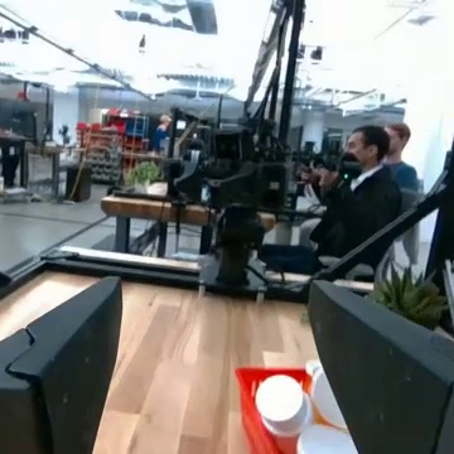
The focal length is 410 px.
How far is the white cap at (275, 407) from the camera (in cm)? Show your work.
Physical size ~ 3.5 cm
Edges: (261, 416), (303, 393)
Apparent size = sqrt((303 - 261)**2 + (416 - 393)**2) = 48 px
Distance = focal length * physical size / apparent size = 410 * 3.5 / 48 = 29.9 cm
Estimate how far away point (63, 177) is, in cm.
571.4
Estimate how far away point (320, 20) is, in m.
4.793
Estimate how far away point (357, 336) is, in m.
0.084
